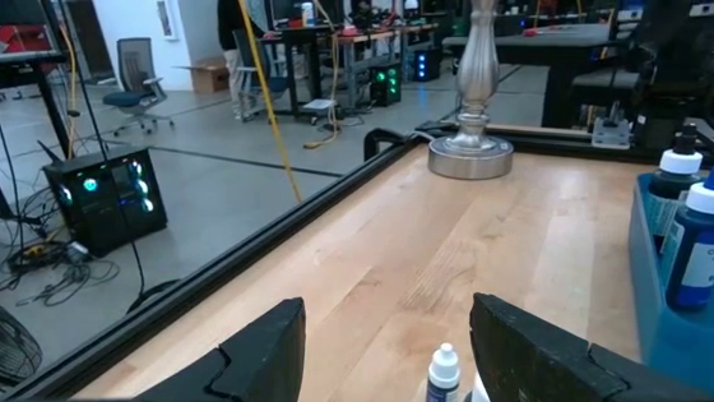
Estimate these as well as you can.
Before approaching the small bottle at [443, 370], the arm must first move 4.5 cm to the right and 9.8 cm down.
The separation between the fingertips and the blue-labelled bottle at [698, 238] measures 28.5 cm.
The approach-axis offset between the TCP and the small bottle at [443, 370] is 9.8 cm.
